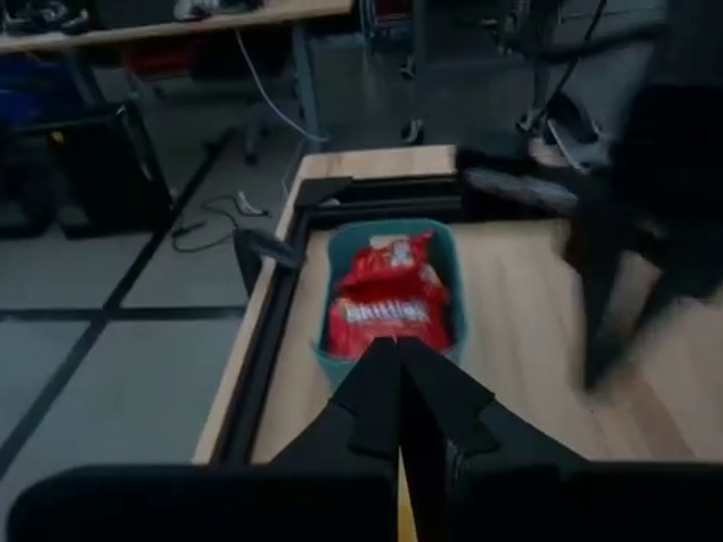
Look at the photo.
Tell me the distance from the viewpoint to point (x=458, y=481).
Close to 6.0 cm.
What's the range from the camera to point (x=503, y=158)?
Around 21.7 cm.
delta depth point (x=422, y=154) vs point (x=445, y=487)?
Around 54.7 cm, I think.
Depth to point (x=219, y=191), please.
About 238.1 cm.
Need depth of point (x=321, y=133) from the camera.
Somewhere near 264.4 cm.
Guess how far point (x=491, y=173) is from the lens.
Roughly 23.6 cm.
